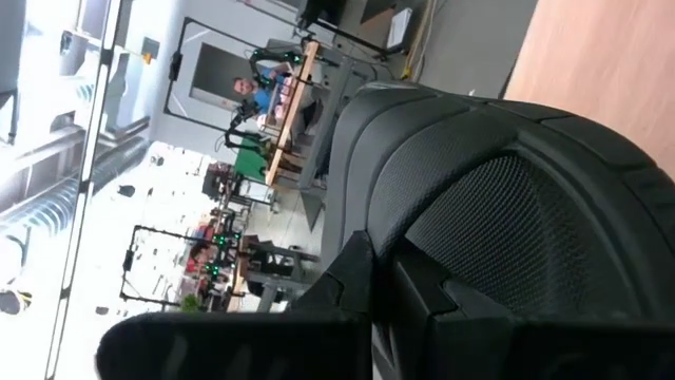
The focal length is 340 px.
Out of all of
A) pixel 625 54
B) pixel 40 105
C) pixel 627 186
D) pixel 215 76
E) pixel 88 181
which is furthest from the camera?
pixel 215 76

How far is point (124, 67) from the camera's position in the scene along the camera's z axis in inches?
141.48

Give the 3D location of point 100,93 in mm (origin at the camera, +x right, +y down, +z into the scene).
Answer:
(-2334, -977, 3289)

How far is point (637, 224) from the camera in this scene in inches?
3.23

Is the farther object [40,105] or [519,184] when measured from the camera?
[40,105]

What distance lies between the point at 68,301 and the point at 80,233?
0.74 m

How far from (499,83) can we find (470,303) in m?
2.10

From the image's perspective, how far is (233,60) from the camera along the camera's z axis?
12.877 feet

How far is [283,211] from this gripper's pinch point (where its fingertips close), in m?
4.61

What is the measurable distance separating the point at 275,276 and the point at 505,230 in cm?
365.4

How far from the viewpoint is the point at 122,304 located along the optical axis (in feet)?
12.51

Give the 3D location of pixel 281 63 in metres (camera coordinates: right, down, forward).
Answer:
(-0.603, -1.314, 3.447)

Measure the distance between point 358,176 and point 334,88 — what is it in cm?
311.4

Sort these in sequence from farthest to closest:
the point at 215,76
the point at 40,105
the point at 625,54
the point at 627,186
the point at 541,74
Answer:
the point at 215,76 → the point at 40,105 → the point at 541,74 → the point at 625,54 → the point at 627,186

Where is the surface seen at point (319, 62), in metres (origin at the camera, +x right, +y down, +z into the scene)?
(-0.208, -1.261, 3.282)

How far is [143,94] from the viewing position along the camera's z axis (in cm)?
378.0

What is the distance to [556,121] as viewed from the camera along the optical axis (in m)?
0.11

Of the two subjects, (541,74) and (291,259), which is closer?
(541,74)

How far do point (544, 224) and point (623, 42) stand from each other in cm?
17.7

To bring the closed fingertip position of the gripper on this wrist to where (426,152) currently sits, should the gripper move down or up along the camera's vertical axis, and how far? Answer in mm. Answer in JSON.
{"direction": "up", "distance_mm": 31}

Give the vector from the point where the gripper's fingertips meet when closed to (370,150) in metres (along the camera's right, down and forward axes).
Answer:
(0.000, -0.034, 0.007)

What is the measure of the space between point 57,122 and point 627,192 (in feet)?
14.78

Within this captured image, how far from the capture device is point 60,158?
358.8 cm

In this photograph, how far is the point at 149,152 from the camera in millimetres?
3957

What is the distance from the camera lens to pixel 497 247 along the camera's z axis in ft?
0.37

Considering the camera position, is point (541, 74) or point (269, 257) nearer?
point (541, 74)

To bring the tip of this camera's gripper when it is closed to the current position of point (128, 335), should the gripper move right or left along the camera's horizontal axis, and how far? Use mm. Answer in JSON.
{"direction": "left", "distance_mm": 32}
